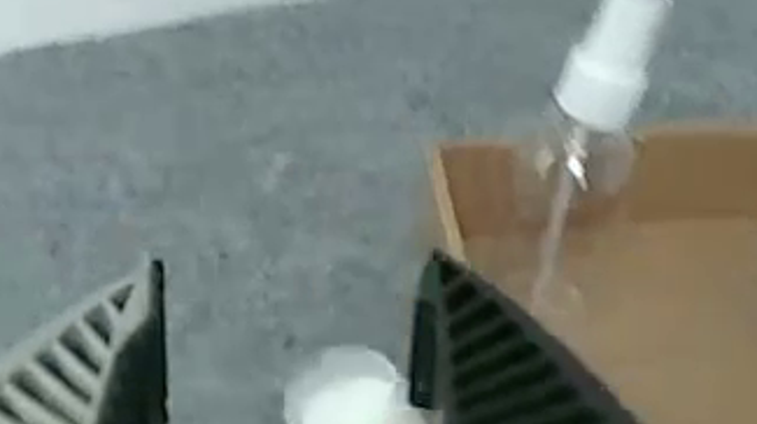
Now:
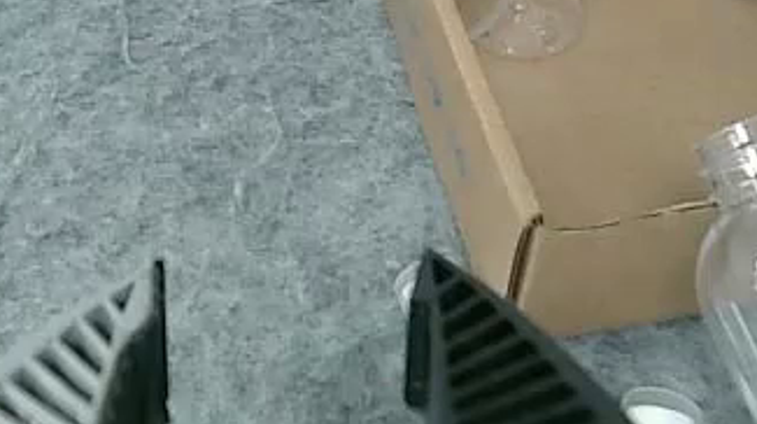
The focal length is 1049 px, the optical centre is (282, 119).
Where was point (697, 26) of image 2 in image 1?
[680, 327]
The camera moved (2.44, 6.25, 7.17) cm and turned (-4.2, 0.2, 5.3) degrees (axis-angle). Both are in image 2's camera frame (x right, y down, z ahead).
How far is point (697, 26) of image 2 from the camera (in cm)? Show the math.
In image 1: (680, 327)
Lens distortion: small
With the camera's turn undone = (680, 327) rotated by (4.2, -0.2, -5.3) degrees = (685, 211)
Shift in y = 211 - 26 = 185 px
Pixels from centre = 211 - 119 = 92 px
Depth = (focal length * move down - pixels from centre * move ahead) / shift = (1049 * 6.25 - 92 * 7.17) / 185 = (6556.25 - 659.64) / 185 = 5896.61 / 185 = 31.9 cm
